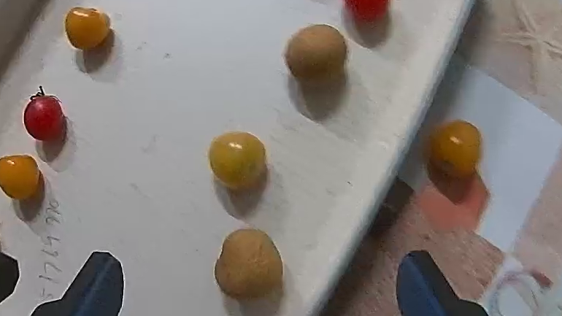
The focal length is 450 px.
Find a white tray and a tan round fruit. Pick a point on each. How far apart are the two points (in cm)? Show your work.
White tray: pixel (202, 5), depth ≈ 20.6 cm
Tan round fruit: pixel (247, 271), depth ≈ 15.7 cm
Gap in the image plane ≈ 11.4 cm
Depth gap = 20.6 - 15.7 = 4.9 cm
Total distance = √(gap in the image plane² + depth gap²) = √(11.4² + 4.9²) = 12.4 cm
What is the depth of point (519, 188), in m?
0.170
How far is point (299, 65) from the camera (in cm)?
17.5
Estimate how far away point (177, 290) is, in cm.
18.0
